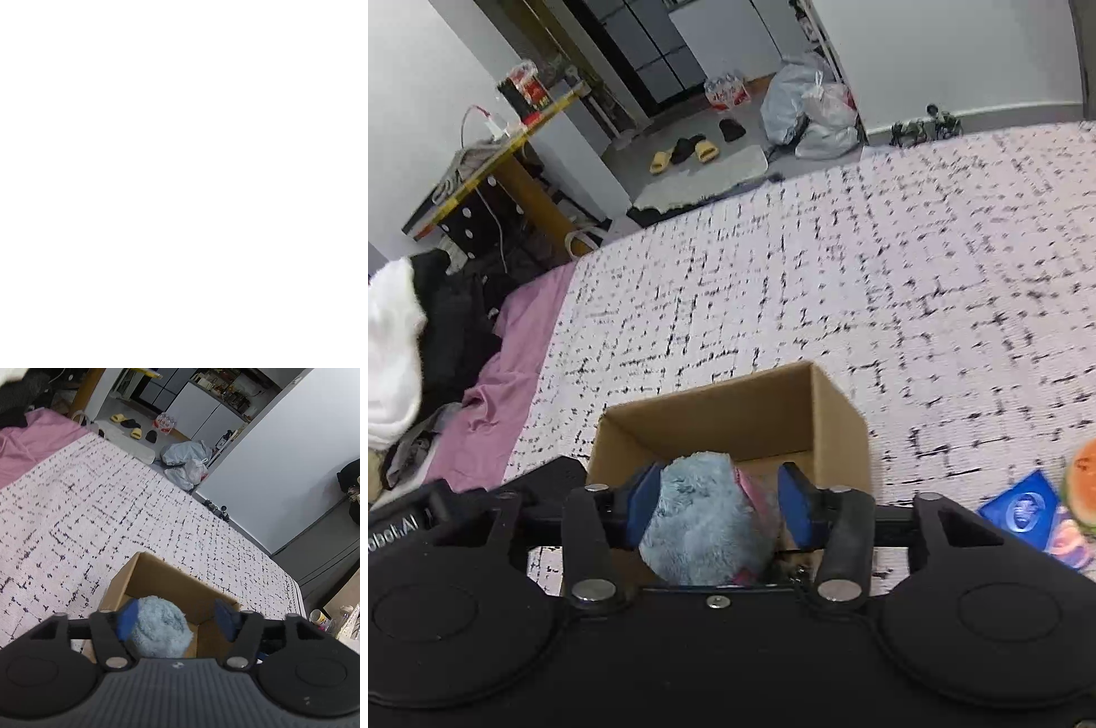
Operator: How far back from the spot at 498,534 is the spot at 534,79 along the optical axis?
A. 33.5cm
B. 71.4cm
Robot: B
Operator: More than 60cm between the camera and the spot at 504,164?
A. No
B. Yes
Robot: B
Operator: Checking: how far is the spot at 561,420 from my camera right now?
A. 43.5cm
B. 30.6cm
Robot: A
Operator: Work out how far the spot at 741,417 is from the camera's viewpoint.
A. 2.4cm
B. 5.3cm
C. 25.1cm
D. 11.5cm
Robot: C
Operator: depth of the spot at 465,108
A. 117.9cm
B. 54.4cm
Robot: A
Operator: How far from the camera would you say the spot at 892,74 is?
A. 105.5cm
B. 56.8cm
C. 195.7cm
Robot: A
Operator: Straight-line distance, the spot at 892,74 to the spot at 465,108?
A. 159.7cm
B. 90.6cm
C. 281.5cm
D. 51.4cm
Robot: A
